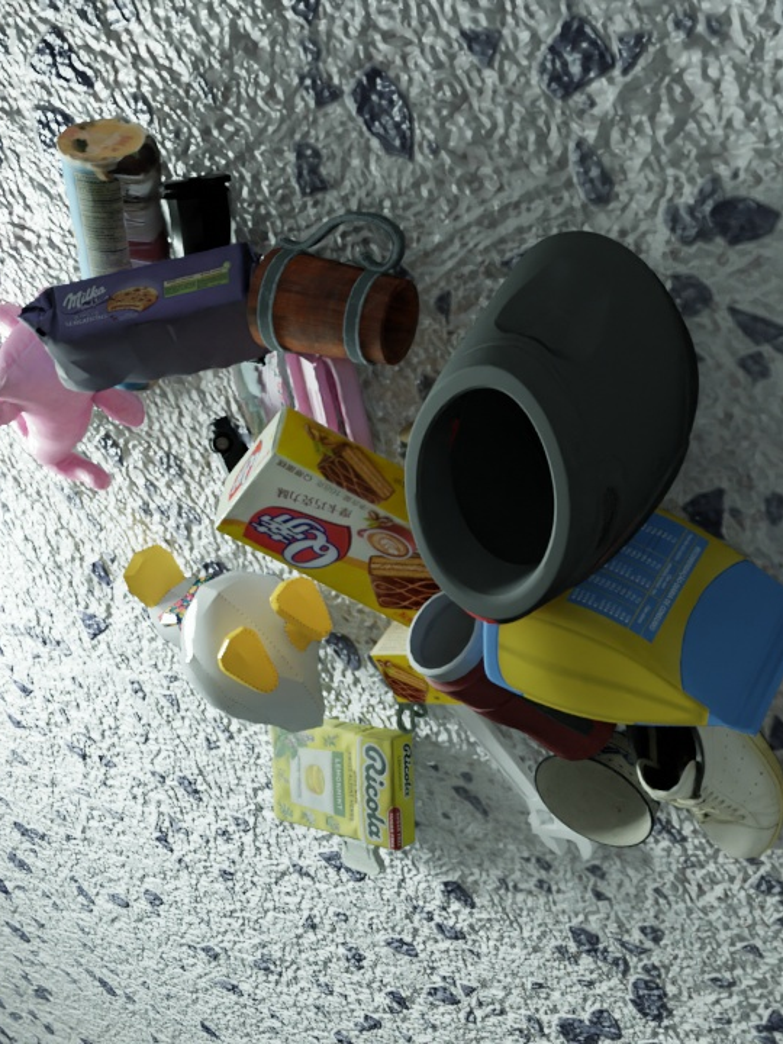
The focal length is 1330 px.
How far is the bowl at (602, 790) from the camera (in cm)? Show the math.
Opposite edges: (537, 765), (651, 833)
Real span across the line of sight ~ 12.1 cm
Span in the image = sqrt((651 - 537)**2 + (833 - 765)**2) = 133 px
Depth = focal length * real span / span in the image = 1330 * 12.1 / 133 = 121.0 cm
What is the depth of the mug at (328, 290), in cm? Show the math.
Opposite edges: (246, 295), (418, 295)
Real span across the line of sight ~ 13.2 cm
Span in the image = 418 - 246 = 172 px
Depth = focal length * real span / span in the image = 1330 * 13.2 / 172 = 102.1 cm
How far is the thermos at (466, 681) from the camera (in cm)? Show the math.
Opposite edges: (413, 619), (592, 757)
Real span across the line of sight ~ 18.7 cm
Span in the image = sqrt((592 - 413)**2 + (757 - 619)**2) = 226 px
Depth = focal length * real span / span in the image = 1330 * 18.7 / 226 = 110.0 cm
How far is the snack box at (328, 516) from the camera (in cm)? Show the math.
Opposite edges: (225, 480), (439, 590)
Real span across the line of sight ~ 19.8 cm
Span in the image = sqrt((439 - 225)**2 + (590 - 480)**2) = 241 px
Depth = focal length * real span / span in the image = 1330 * 19.8 / 241 = 109.3 cm
